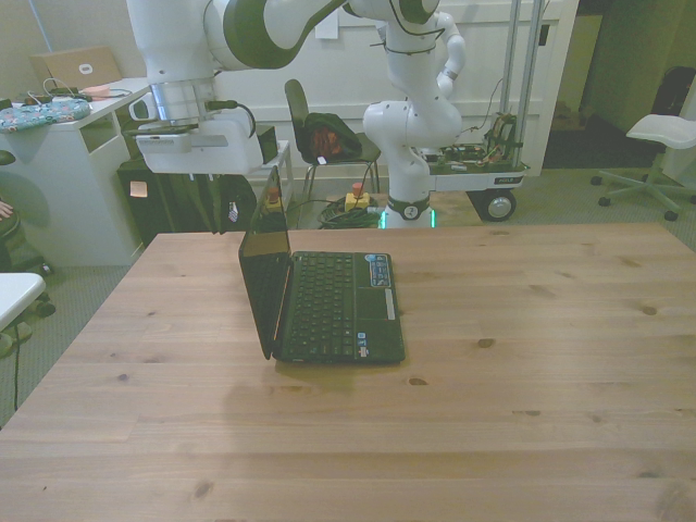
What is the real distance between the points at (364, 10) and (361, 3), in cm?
1.4
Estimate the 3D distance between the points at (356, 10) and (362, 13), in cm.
1.5
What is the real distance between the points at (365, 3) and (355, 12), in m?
0.052
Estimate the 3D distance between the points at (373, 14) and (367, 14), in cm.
1.9
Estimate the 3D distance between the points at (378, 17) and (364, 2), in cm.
4.1
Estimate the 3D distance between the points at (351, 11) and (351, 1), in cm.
2.7
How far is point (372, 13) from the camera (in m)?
0.834
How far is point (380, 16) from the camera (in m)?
0.838
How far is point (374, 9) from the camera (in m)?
0.818
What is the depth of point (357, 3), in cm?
83.4
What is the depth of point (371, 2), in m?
0.809
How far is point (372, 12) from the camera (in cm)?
83.0
